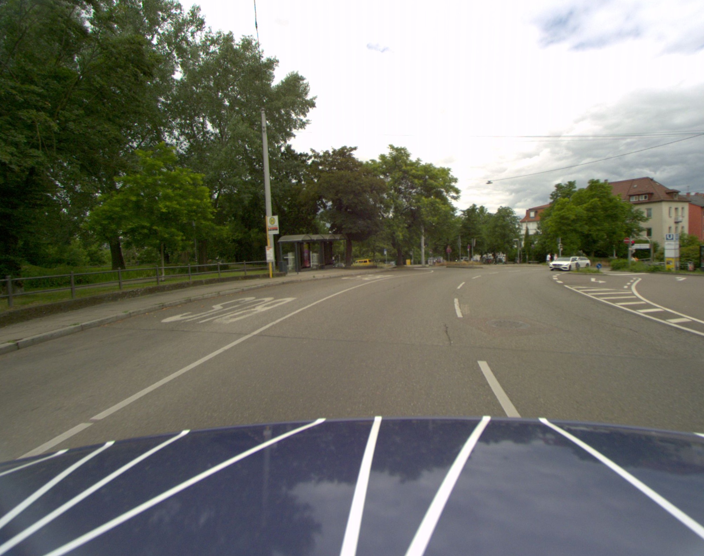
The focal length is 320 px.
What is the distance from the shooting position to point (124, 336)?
7.26 metres

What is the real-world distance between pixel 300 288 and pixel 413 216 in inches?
755

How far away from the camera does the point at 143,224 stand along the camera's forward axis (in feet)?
51.6

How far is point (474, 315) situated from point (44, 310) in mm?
10616

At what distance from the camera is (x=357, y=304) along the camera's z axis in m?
10.5

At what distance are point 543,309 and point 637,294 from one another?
689 centimetres

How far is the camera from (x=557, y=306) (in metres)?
9.47

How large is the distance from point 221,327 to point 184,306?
3.44 m

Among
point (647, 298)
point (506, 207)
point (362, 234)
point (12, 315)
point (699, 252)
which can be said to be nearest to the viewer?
point (12, 315)

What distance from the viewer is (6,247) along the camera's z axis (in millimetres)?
9482

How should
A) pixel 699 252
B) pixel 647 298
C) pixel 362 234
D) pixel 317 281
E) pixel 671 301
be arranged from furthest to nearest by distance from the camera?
pixel 699 252, pixel 362 234, pixel 317 281, pixel 647 298, pixel 671 301

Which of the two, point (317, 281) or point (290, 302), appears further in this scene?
point (317, 281)

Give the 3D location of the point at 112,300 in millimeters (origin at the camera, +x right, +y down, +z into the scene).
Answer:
(-7133, 641, 10384)

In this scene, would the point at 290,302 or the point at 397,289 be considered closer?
the point at 290,302

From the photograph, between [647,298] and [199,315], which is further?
[647,298]

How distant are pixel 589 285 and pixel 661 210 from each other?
58362mm

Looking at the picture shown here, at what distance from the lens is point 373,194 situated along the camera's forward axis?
2554cm

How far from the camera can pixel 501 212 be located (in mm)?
47729

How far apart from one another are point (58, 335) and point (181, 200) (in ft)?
38.4

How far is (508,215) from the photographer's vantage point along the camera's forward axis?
156ft

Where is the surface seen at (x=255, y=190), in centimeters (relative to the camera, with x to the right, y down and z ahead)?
(-804, -747, 2745)

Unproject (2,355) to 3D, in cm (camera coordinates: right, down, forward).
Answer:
(-559, 123, 578)

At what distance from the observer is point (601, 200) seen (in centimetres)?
4293
